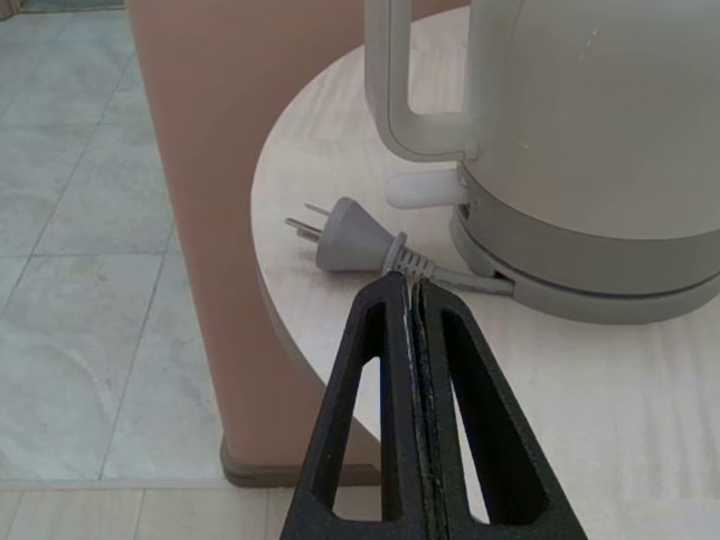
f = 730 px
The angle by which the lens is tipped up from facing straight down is 51 deg.
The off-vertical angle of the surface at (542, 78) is 4 deg.
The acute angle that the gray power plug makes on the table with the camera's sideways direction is 8 deg.
